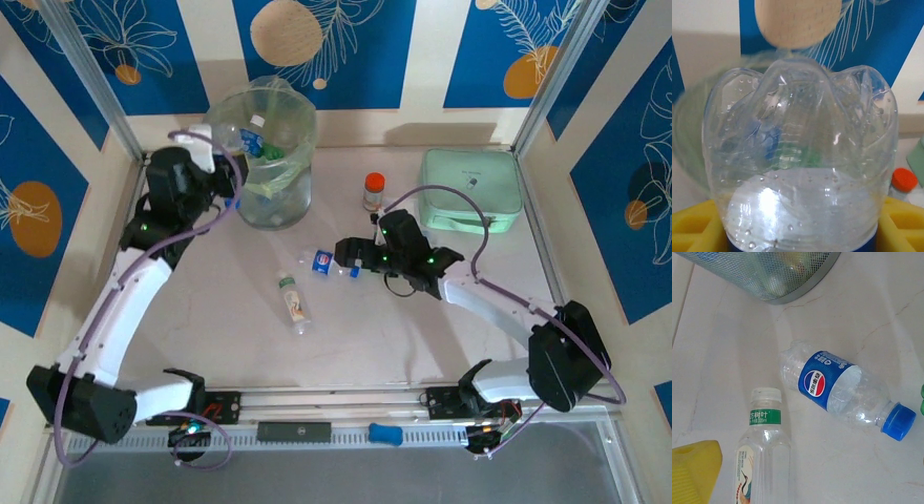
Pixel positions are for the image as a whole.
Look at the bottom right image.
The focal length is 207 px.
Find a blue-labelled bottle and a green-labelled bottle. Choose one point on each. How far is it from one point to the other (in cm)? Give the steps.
Blue-labelled bottle: pixel (837, 388), depth ≈ 19.2 cm
Green-labelled bottle: pixel (763, 451), depth ≈ 23.5 cm
Difference in the image plane ≈ 10.9 cm
Depth difference = 23.5 − 19.2 = 4.3 cm
Straight-line distance = √(difference in the image plane² + depth difference²) = √(10.9² + 4.3²) = 11.7 cm
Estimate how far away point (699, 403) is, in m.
0.43
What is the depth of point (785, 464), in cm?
26.2
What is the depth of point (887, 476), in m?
0.20
